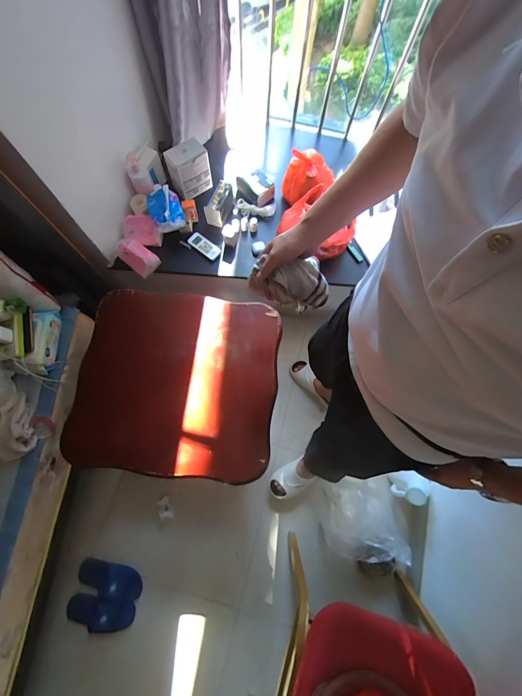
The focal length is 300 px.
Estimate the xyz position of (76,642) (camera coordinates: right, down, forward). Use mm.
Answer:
(-643, 1019, 1049)

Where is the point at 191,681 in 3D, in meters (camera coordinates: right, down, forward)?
(-0.248, 1.175, 1.083)

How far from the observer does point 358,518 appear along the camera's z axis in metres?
1.207

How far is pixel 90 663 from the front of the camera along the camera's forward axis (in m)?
1.049

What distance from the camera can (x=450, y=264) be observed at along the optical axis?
8.40 inches

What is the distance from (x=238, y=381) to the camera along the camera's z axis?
865mm

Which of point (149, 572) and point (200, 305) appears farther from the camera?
point (149, 572)

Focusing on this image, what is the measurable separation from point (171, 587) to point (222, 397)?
866 millimetres

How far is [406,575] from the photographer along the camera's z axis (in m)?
1.183

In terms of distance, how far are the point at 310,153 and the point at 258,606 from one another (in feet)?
5.608

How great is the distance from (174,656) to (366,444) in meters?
1.180

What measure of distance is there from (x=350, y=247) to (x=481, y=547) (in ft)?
3.409

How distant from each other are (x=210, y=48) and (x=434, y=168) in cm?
119.6

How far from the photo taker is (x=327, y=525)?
3.989ft

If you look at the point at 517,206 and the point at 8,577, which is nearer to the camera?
the point at 517,206

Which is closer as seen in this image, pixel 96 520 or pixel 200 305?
pixel 200 305

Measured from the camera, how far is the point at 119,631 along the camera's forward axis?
3.596ft

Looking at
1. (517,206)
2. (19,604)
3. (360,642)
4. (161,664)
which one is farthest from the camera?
(161,664)

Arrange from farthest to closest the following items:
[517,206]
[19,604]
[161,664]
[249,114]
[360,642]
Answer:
[249,114] > [161,664] > [19,604] > [360,642] > [517,206]

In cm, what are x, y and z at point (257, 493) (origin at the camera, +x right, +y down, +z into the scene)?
(-1.9, 61.2, 127.6)

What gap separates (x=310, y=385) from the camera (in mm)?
1339

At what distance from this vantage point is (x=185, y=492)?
125.8cm

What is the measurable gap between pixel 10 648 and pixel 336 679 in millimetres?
909
